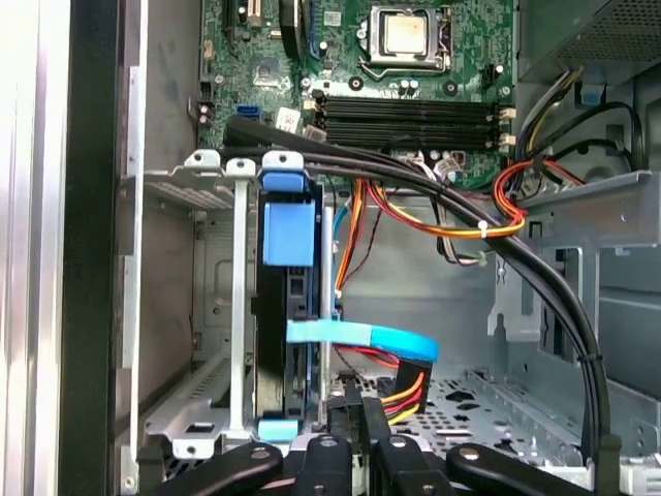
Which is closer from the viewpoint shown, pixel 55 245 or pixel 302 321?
pixel 302 321

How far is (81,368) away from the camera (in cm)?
15.4

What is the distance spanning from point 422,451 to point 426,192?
18.3 centimetres

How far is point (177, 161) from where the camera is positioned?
263 millimetres

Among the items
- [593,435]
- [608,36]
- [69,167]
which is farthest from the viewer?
[608,36]

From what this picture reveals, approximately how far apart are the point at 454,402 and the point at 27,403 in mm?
332

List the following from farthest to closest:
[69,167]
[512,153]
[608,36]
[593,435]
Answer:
[512,153], [608,36], [593,435], [69,167]

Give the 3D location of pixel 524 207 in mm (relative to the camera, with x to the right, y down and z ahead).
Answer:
(141, -34, 297)

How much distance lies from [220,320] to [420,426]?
0.17 metres

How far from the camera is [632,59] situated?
29.6 cm

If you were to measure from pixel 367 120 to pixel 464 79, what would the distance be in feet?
0.28

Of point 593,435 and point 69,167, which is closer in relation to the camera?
point 69,167

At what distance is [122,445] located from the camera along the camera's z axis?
0.16 m

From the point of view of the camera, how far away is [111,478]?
0.16m

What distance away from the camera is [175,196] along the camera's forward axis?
0.24 metres

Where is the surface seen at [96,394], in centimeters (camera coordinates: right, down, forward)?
(-9.0, 5.4, 15.5)

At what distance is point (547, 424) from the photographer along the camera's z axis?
22.6 centimetres

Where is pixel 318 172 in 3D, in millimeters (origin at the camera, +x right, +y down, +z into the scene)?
(-7, -49, 247)

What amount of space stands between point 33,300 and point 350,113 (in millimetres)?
292

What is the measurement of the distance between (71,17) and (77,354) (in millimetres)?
129

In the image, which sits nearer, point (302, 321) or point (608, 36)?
point (302, 321)

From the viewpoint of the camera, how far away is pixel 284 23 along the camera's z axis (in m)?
0.25

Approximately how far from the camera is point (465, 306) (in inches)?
13.29
